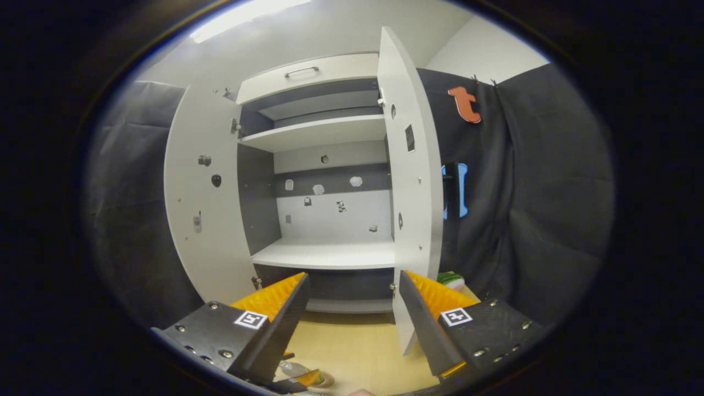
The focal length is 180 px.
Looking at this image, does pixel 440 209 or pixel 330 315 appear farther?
pixel 330 315

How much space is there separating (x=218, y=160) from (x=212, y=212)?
6.25 inches

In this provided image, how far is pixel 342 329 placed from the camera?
0.47 metres

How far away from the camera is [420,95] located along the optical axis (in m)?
0.17

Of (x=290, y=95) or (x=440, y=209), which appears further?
(x=290, y=95)

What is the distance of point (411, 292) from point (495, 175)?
1.01 metres

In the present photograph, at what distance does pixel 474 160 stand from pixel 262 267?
113.0 centimetres

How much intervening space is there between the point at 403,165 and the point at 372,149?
1.495 feet

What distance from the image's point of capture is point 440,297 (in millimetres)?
94

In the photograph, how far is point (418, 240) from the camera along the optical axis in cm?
24.3

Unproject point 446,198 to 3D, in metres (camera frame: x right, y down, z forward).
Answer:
(0.469, -0.023, 0.799)

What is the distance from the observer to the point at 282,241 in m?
0.74

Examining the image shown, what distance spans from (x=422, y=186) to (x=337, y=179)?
575 millimetres

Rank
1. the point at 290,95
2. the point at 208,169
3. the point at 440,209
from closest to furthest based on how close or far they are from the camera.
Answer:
1. the point at 440,209
2. the point at 208,169
3. the point at 290,95

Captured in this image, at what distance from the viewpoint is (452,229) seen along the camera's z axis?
828 mm

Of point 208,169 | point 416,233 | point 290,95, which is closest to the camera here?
point 416,233

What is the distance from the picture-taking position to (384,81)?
0.32 m

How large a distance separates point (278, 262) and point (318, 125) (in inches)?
19.54

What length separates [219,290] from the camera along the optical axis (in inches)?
12.26

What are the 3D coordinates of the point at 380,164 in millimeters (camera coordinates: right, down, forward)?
(116, -180, 724)

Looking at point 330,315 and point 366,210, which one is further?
point 366,210

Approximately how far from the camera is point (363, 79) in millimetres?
416

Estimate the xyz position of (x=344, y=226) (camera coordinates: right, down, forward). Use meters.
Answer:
(-0.037, 0.125, 0.783)
